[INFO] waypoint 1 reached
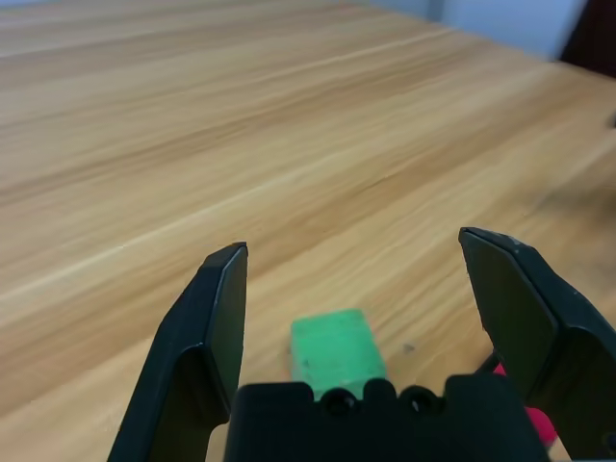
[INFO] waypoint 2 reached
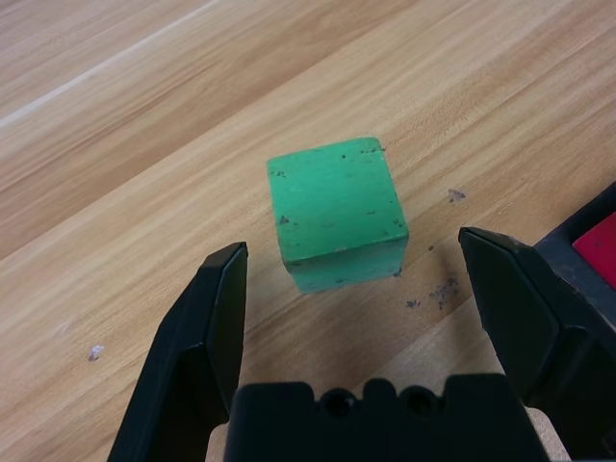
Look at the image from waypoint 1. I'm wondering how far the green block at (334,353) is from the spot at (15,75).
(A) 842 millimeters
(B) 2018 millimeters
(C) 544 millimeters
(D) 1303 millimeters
C

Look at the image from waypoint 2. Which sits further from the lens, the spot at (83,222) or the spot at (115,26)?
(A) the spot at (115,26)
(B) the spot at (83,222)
A

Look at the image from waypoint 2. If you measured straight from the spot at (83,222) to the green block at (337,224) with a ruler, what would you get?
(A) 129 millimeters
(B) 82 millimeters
A

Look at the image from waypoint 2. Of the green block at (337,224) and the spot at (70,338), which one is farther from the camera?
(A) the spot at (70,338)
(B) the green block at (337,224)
A

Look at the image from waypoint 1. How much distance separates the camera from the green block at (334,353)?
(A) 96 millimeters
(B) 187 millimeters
B

